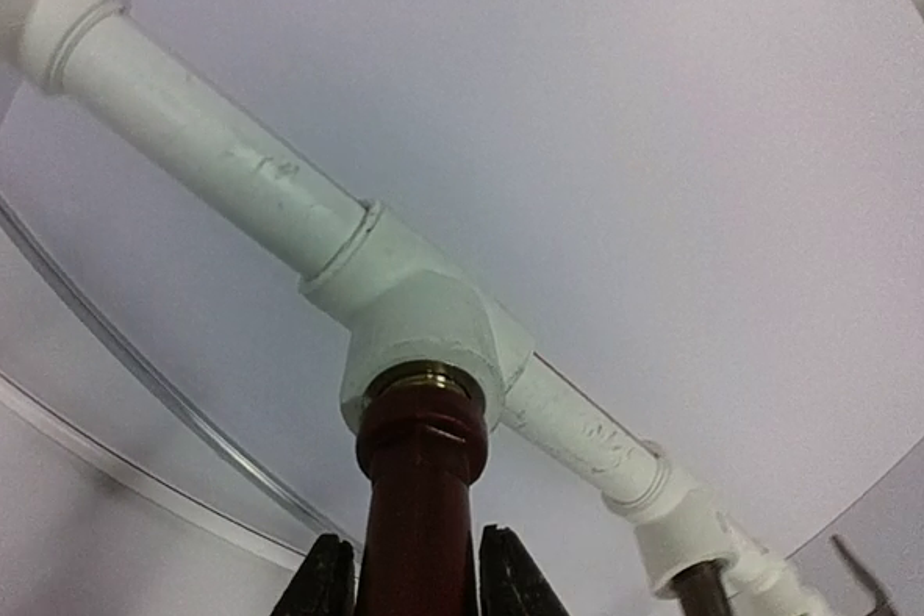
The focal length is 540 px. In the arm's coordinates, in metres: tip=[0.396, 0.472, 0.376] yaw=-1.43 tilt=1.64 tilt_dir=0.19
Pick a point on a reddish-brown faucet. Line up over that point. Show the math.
Reddish-brown faucet: pixel (418, 519)
Where the gripper would land: (425, 555)
Error right in the image: about -0.010 m
Error up in the image: about -0.004 m
Image right, in the arm's axes = (cos(yaw), sin(yaw)) = (cos(-1.43), sin(-1.43)) = (0.140, -0.990)
Image up, in the arm's axes = (-sin(yaw), cos(yaw)) = (0.990, 0.140)
Move = error right * image right + error up * image up = -0.010 * (0.140, -0.990) + (-0.004) * (0.990, 0.140) = (-0.005, 0.009) m
Goal = tip + move = (0.396, 0.472) + (-0.005, 0.009) = (0.391, 0.481) m
Length of the move = sqrt((-0.005)^2 + 0.009^2) = 0.010 m
Lined up to begin with (within 0.02 m)? 0.010 < 0.02, so yes
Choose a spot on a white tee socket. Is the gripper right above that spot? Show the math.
White tee socket: pixel (408, 318)
Where the gripper would land: (425, 555)
Error right in the image: about -0.019 m
Error up in the image: about 0.048 m
Image right, in the arm's axes = (cos(yaw), sin(yaw)) = (cos(-1.43), sin(-1.43)) = (0.140, -0.990)
Image up, in the arm's axes = (-sin(yaw), cos(yaw)) = (0.990, 0.140)
Move = error right * image right + error up * image up = -0.019 * (0.140, -0.990) + 0.048 * (0.990, 0.140) = (0.045, 0.026) m
Goal = tip + move = (0.396, 0.472) + (0.045, 0.026) = (0.441, 0.498) m
Length of the move = sqrt(0.045^2 + 0.026^2) = 0.052 m
Lined up (within 0.02 m)? 0.052 >= 0.02, so no
